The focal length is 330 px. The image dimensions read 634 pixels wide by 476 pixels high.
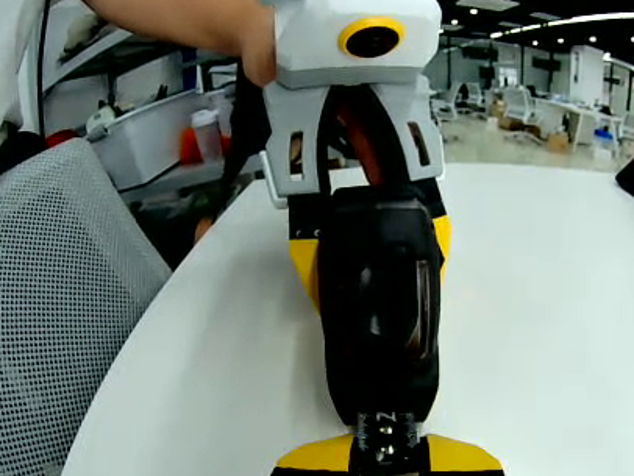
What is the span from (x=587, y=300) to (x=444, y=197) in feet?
0.674

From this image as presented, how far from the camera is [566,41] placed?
361.2 cm

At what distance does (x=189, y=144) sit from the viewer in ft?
3.676

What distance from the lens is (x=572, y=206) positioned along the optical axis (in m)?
0.289

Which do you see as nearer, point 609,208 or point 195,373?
point 195,373

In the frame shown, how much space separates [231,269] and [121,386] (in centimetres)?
13.4

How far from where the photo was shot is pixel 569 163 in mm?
2593

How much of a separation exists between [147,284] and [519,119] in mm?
4846

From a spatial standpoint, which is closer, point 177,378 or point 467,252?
point 177,378

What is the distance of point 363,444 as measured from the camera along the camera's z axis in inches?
4.19

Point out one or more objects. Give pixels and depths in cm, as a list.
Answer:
- end hook [383,437]: 10.8 cm

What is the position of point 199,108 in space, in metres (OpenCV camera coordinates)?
(-0.479, -0.504, 1.172)

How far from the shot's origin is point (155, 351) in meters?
0.194

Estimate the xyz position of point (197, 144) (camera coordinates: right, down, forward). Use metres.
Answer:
(-0.441, -0.337, 1.111)

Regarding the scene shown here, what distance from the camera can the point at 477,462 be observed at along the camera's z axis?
69 mm

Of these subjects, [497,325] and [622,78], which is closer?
[497,325]

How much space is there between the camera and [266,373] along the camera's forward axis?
16.5 cm

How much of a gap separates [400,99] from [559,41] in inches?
242.09
